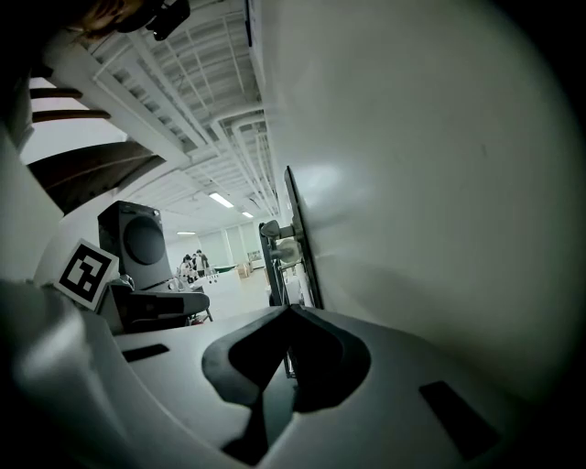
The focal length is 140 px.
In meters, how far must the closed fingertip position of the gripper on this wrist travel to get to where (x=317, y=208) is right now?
0.11

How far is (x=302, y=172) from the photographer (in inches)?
7.08

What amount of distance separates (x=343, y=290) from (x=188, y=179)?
293.1 centimetres

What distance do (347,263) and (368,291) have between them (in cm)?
3.2

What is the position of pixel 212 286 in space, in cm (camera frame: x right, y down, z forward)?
(-241.3, 152.0, 385.6)

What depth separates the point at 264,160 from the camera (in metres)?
2.04

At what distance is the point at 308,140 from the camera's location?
12.6 centimetres

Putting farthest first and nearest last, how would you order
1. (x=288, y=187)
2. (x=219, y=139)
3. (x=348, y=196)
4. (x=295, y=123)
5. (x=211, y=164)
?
(x=211, y=164) > (x=219, y=139) > (x=288, y=187) > (x=295, y=123) > (x=348, y=196)

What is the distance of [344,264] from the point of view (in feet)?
0.39

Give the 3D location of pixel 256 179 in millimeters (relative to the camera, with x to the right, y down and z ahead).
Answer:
(-642, -1106, 2481)

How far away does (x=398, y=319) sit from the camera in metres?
0.06

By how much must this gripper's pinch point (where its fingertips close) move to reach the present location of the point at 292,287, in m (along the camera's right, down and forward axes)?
(0.040, 0.812, 2.219)

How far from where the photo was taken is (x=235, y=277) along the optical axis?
4.23m

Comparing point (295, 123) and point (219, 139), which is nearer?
point (295, 123)

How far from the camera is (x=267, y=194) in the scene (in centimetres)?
352.6

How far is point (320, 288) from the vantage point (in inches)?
9.86

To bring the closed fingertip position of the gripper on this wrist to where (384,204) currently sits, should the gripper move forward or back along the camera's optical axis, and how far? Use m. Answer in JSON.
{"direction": "back", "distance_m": 0.049}

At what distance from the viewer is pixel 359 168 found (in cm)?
6.7

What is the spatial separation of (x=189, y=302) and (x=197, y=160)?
213.5 centimetres

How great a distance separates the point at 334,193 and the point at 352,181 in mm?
28

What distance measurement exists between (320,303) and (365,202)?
246 mm

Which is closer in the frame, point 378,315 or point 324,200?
point 378,315

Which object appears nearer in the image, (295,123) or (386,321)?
(386,321)

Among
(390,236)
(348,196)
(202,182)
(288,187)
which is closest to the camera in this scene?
(390,236)

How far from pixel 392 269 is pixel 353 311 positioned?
0.265 feet

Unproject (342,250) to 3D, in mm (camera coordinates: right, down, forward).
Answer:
(46, 12, 119)

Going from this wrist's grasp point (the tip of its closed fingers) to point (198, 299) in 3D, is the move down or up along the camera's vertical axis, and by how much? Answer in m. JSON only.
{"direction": "down", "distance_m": 0.028}
